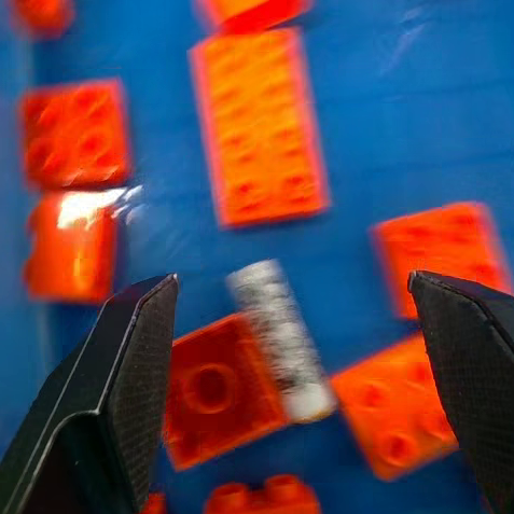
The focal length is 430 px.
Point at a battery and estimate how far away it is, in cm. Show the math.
Pixel: (279, 339)
Edges: (249, 264), (316, 419)
Size in pixels = sqrt((316 - 249)^2 + (419 - 264)^2) = 169 px
True size ≈ 4.6 cm
Depth = focal length * true size / size in pixels = 430 * 4.6 / 169 = 11.7 cm
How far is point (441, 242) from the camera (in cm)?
12.7
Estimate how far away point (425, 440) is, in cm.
11.4
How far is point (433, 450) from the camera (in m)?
0.11
